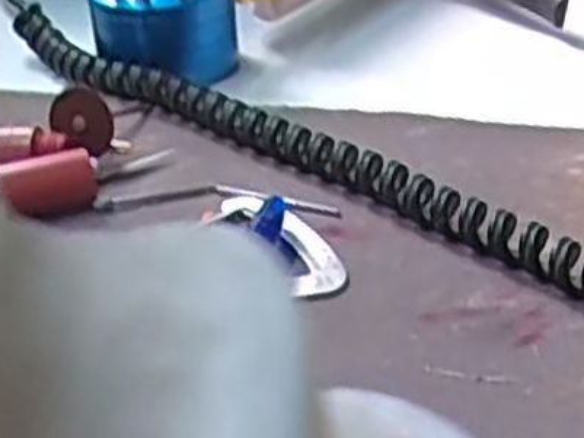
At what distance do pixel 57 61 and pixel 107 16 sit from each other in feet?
0.11

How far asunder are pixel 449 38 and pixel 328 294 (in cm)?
26.3

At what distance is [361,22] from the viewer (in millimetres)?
557

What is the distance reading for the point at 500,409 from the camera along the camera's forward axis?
0.26 metres

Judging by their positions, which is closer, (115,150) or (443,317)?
(443,317)

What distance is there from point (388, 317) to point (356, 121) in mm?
128

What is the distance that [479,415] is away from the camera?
0.26 meters

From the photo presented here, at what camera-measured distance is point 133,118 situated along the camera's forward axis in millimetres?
422

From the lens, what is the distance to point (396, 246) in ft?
1.08

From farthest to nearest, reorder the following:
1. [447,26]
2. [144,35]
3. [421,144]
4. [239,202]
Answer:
1. [447,26]
2. [144,35]
3. [421,144]
4. [239,202]

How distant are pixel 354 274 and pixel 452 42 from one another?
248mm

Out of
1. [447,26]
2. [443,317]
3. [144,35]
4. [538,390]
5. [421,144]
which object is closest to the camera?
[538,390]

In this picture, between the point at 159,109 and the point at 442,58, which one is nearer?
the point at 159,109

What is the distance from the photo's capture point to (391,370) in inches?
10.99

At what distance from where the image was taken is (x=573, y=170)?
36.5 cm

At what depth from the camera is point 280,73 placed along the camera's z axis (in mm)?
463

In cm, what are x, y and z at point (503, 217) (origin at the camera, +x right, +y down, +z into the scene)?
(6.1, 0.0, 31.2)

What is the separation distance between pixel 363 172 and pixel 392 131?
0.06m

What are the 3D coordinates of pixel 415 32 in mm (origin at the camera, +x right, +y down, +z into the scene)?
(62, -94, 546)

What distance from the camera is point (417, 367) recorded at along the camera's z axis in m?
0.28

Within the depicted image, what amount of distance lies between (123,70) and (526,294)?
0.20 m

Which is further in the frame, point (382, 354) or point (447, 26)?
point (447, 26)

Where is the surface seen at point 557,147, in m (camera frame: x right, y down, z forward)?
(0.093, -0.025, 0.379)
